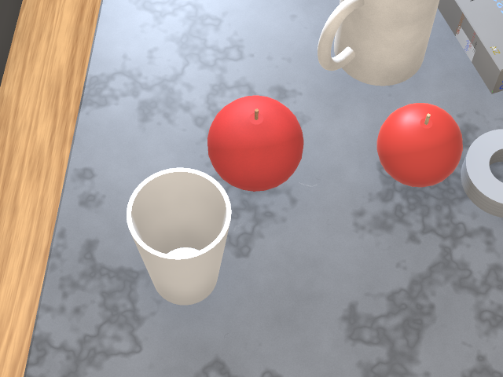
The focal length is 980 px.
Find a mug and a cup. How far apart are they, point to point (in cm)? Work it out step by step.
Mug: at (377, 38), depth ≈ 73.0 cm
Cup: at (180, 228), depth ≈ 67.9 cm
Offset across the image ≈ 19.9 cm
Depth offset = 73.0 - 67.9 = 5.1 cm
Total distance = sqrt(offset across the image^2 + depth offset^2) = sqrt(19.9^2 + 5.1^2) = 20.5 cm
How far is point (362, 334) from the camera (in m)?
0.672
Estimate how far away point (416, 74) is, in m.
0.785
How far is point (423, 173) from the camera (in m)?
0.695
